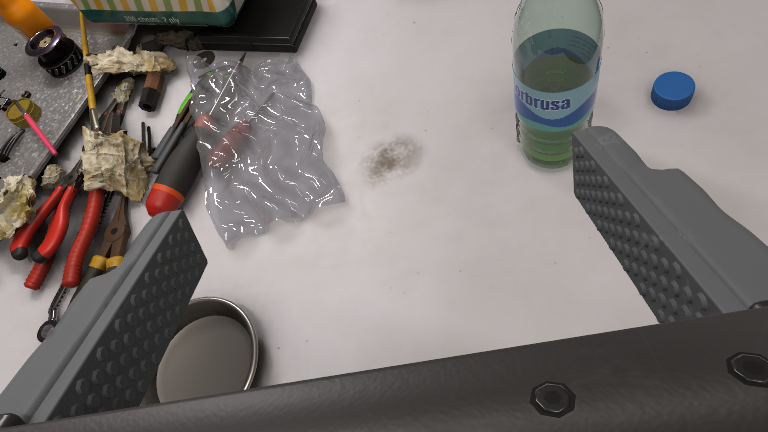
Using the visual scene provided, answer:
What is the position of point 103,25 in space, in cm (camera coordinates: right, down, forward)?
(-36.6, -24.9, 68.8)

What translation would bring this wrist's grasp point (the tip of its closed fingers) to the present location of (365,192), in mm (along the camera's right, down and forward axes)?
(-15, -17, 318)

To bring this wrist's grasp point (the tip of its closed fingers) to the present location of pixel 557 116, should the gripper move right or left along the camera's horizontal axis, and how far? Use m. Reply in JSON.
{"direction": "right", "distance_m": 0.122}

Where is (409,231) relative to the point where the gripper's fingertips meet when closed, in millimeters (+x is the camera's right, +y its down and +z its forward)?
(23, 17, 288)

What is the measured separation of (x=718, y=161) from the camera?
0.403 meters

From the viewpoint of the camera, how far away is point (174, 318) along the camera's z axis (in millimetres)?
136

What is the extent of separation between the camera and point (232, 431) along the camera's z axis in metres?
0.063

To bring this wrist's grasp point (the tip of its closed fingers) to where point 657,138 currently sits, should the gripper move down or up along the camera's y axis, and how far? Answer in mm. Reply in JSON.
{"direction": "up", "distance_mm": 58}

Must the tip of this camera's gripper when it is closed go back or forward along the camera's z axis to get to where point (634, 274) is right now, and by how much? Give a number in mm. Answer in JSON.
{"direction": "back", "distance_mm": 41}

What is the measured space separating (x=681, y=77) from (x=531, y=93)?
6.50 inches

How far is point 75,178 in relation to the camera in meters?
0.534

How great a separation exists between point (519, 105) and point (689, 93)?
0.153 meters

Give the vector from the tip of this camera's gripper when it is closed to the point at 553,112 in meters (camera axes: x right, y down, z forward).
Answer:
(0.118, -0.067, 0.209)

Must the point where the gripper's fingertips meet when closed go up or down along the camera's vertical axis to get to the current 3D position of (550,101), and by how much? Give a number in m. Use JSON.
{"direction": "up", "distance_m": 0.072}

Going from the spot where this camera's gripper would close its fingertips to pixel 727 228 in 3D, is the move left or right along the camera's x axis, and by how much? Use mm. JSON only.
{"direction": "right", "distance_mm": 63}

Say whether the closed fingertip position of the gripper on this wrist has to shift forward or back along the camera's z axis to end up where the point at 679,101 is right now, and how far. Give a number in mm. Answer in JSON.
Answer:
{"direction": "forward", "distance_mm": 270}

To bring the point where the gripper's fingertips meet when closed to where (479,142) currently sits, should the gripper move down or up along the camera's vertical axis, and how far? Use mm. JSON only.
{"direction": "up", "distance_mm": 61}

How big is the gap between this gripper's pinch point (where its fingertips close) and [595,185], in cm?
5.9

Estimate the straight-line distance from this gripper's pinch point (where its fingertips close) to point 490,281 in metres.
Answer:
0.270
